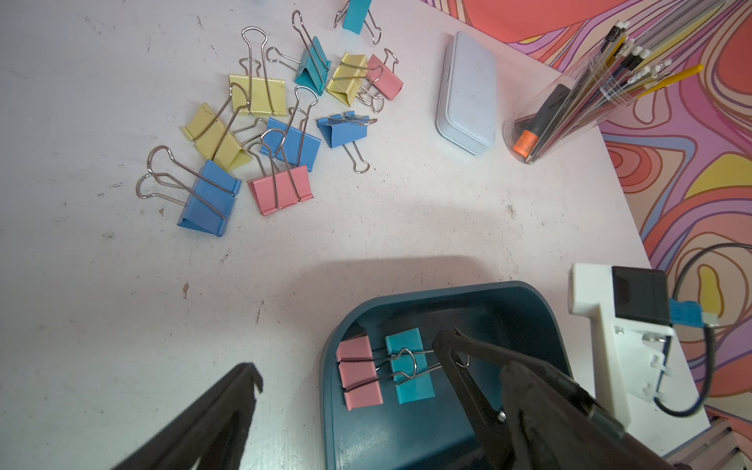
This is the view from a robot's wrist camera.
1. Which side of the frame, left or right, would you cut away to lose the yellow clip at pixel (346, 82) while keeping the blue clip at pixel (210, 201)?
Right
2. After mirroring the image horizontally, which of the two has the smaller x coordinate, the blue clip at pixel (210, 201) or the yellow clip at pixel (346, 82)?
The yellow clip
3. Rotating the picture 90 degrees counterclockwise, which would sit farther right, the yellow clip at pixel (346, 82) or the pink binder clip at pixel (278, 191)?
The pink binder clip
